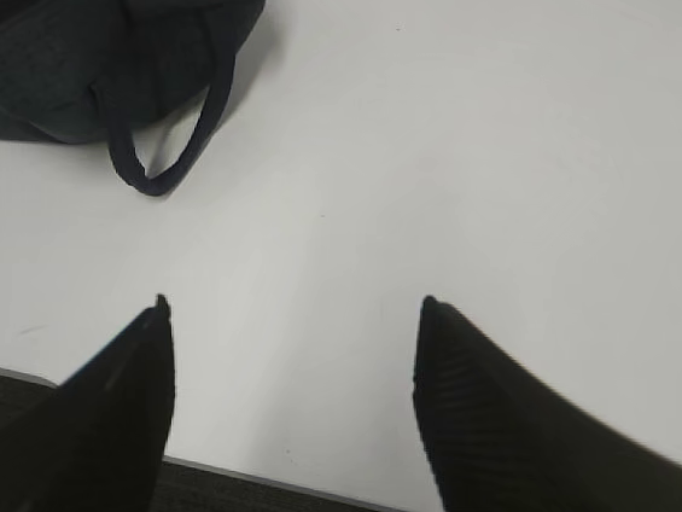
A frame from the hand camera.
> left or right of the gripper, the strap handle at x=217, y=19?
left
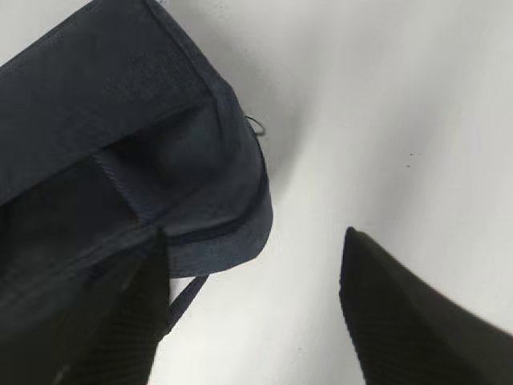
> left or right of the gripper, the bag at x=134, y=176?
left
